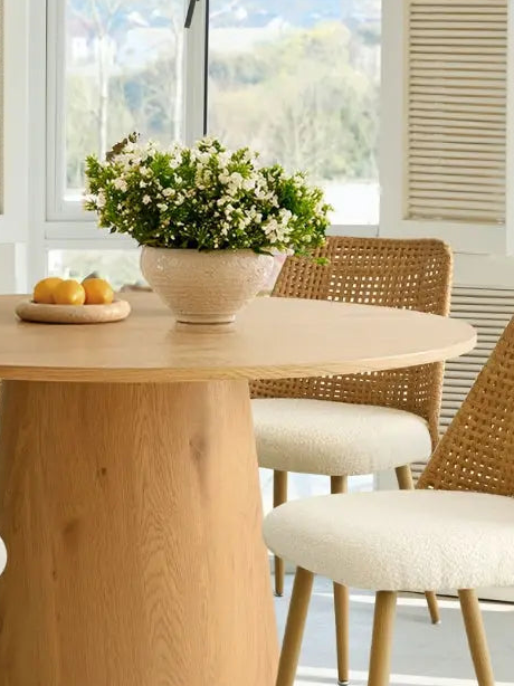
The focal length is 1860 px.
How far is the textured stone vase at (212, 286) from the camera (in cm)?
328.3
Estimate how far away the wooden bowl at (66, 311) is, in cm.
338.5
